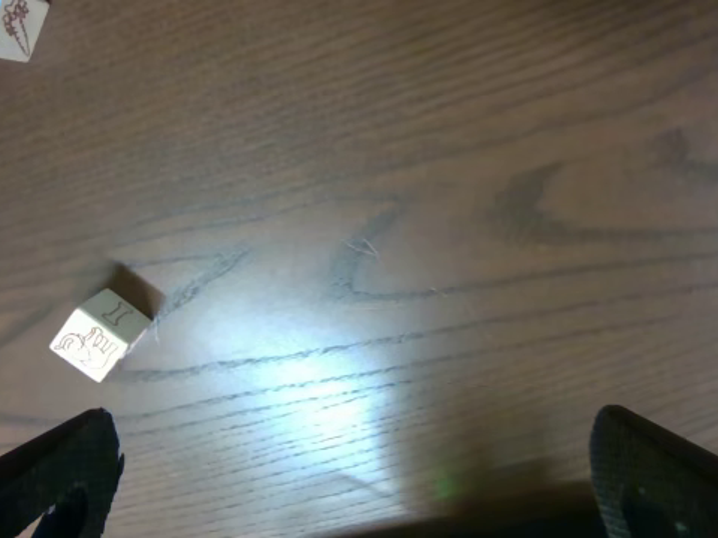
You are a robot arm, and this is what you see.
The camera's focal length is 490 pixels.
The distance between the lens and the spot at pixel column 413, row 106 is 0.23 meters.
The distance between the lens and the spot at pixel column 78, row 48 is 0.22 meters.
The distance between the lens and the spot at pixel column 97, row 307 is 0.24 meters.
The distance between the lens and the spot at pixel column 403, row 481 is 0.29 meters.
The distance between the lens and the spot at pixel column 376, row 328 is 0.26 meters.
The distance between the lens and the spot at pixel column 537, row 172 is 0.24 meters.
